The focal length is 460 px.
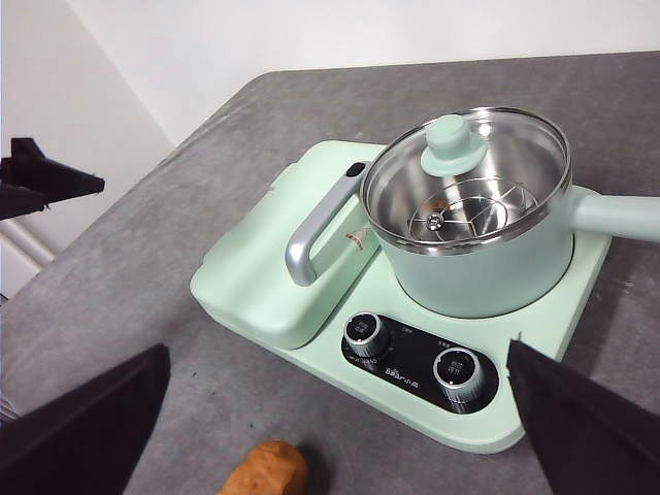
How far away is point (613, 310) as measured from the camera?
1.286 ft

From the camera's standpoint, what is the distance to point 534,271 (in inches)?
13.44

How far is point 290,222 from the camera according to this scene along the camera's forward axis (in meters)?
0.496

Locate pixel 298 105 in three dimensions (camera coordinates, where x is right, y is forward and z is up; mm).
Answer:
(-76, 892, 269)

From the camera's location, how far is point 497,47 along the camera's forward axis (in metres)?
0.725

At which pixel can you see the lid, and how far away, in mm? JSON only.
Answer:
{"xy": [469, 175], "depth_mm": 359}

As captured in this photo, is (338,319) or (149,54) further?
(149,54)

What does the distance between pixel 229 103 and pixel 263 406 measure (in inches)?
30.09

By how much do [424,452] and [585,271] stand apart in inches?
7.50

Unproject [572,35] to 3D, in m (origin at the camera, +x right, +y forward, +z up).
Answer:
(0.326, 0.649, 0.293)

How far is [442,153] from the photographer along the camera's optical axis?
0.337m

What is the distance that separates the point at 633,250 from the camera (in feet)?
1.386

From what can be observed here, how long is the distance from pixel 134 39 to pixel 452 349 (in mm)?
1302

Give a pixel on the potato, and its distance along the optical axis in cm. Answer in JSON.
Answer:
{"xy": [266, 469], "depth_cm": 36.1}

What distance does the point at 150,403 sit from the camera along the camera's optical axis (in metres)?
0.111

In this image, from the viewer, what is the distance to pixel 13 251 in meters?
1.341

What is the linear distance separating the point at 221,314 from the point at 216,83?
91.4 cm

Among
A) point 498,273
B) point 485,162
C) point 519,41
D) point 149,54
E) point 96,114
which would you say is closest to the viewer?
point 498,273

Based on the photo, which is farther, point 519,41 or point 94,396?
point 519,41
